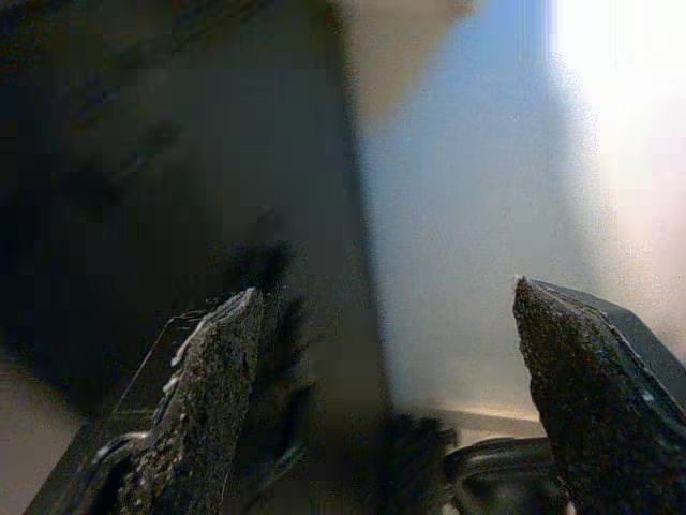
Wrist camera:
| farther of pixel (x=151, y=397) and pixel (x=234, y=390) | pixel (x=234, y=390) |
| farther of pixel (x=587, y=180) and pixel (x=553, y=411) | pixel (x=587, y=180) |
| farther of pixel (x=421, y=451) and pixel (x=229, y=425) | pixel (x=421, y=451) |
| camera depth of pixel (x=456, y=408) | 0.85 m |
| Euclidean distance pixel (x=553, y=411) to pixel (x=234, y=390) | 0.07 m |
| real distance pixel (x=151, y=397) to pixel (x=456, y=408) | 0.87 m |
